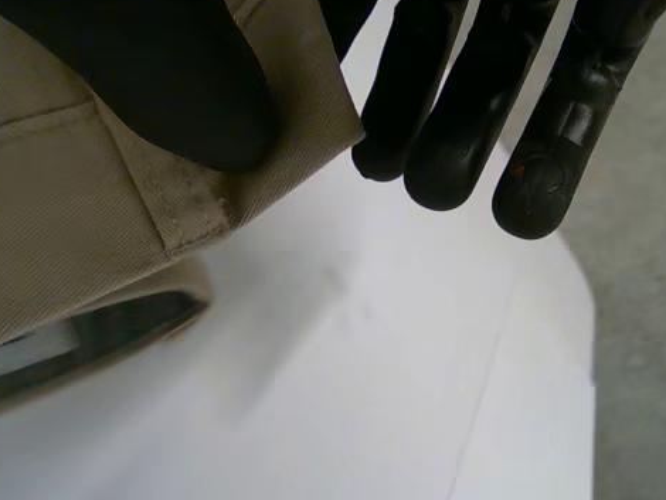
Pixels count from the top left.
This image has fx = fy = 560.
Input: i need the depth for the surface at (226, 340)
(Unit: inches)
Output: 8.2 inches
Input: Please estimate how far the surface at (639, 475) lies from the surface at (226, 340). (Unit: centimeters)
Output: 71.0 centimeters
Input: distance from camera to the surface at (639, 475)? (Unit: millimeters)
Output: 709 millimeters
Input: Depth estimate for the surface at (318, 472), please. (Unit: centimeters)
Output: 21.4 centimeters
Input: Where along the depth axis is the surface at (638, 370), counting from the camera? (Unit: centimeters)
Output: 64.5 centimeters
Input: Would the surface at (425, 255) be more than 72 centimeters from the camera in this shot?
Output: no
